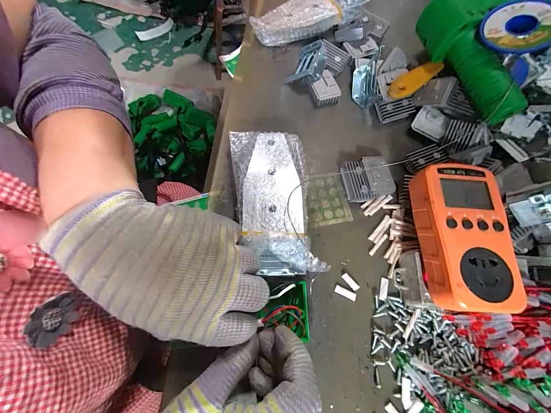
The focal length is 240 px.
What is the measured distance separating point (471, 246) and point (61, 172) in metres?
0.330

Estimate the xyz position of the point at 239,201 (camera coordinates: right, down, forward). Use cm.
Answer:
(-3.6, -0.5, 23.9)

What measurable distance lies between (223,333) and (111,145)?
168mm

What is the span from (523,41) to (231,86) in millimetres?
306

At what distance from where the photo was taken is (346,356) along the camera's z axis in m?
0.227

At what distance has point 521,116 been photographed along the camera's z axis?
0.867 ft

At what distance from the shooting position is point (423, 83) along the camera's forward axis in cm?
28.4

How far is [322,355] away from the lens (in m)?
0.226

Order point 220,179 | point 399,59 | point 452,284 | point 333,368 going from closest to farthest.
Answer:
point 452,284 → point 333,368 → point 220,179 → point 399,59

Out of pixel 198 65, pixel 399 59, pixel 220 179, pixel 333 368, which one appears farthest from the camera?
pixel 198 65

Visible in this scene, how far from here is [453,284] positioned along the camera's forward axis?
0.187 metres

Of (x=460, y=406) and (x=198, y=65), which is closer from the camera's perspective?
(x=460, y=406)

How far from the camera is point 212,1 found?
4.158 ft

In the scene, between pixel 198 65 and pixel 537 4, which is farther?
pixel 198 65

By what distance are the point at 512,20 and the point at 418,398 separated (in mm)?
380

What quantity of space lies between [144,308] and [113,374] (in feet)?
0.319

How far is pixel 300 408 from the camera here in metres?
0.134

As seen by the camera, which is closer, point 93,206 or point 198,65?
point 93,206

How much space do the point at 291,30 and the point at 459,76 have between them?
0.708 feet

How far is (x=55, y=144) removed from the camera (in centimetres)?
17.5

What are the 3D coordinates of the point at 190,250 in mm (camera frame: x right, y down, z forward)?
(-54, 28, 151)

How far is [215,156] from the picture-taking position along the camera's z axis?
0.950 ft

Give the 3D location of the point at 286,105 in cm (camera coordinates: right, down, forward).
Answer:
(1.5, -13.1, 30.9)
